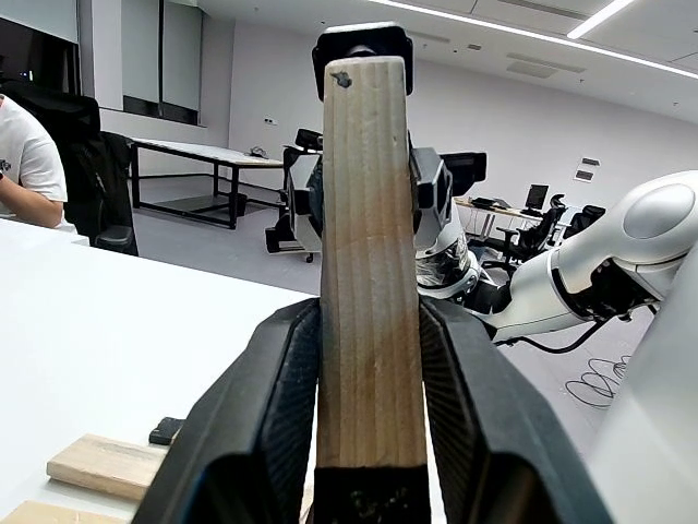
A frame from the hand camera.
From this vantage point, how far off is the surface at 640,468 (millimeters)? Estimated at 234 mm.
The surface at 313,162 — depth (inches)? 5.2 in.
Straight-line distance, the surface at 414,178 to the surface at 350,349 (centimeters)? 6.0 cm or so.
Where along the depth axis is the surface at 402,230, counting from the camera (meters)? Close to 0.098 m.
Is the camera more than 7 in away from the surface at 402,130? no
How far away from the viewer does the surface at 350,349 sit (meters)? About 0.091 m from the camera.
